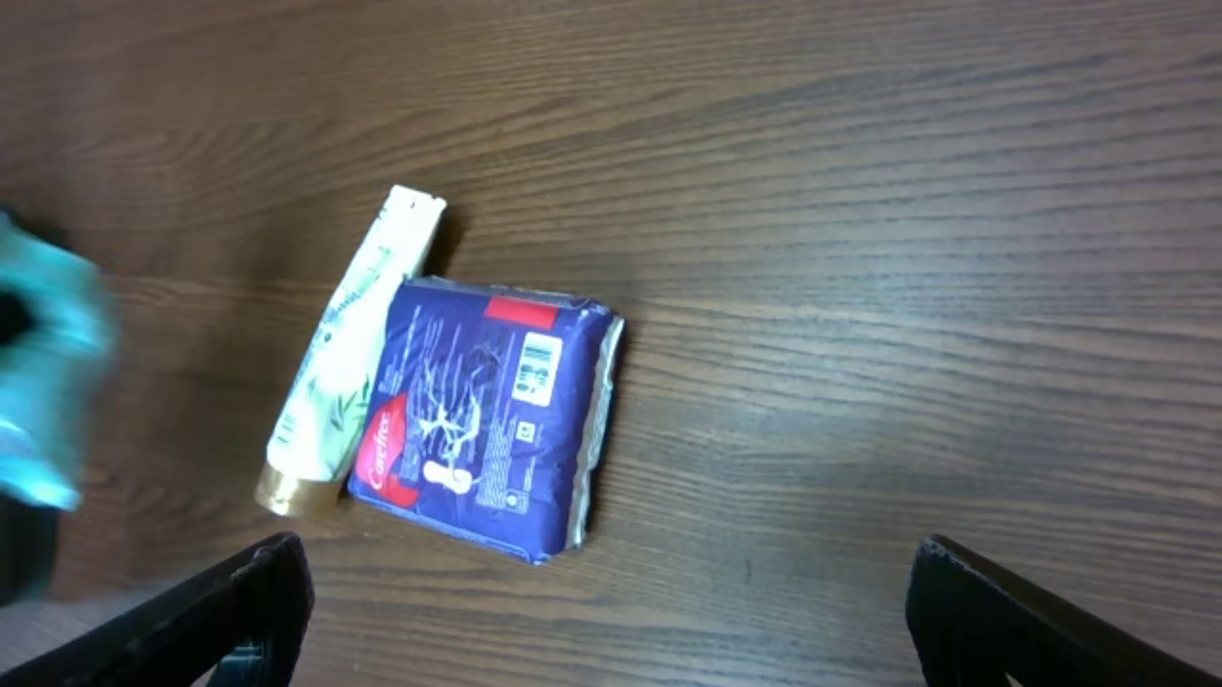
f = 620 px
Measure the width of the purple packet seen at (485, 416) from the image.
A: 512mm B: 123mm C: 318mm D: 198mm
B
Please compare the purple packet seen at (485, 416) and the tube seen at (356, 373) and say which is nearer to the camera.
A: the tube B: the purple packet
B
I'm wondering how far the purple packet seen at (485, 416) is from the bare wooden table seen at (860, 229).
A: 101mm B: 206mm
B
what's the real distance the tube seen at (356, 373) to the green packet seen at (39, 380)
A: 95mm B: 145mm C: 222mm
B
